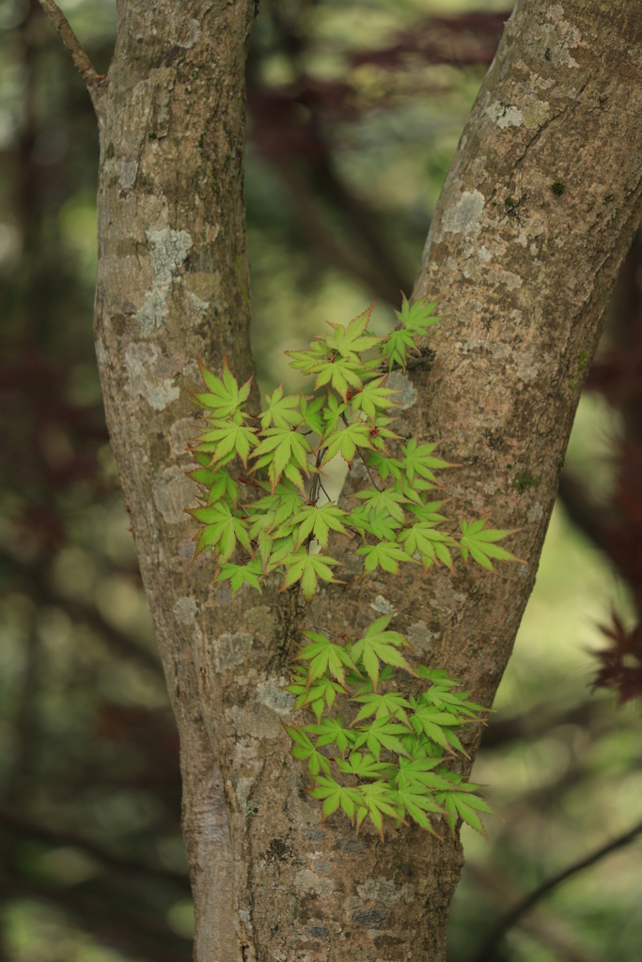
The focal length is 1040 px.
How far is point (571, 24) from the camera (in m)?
0.681
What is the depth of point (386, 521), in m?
0.639
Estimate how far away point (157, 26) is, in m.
0.699
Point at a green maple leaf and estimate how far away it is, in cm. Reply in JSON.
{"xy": [380, 649], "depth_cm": 63.6}
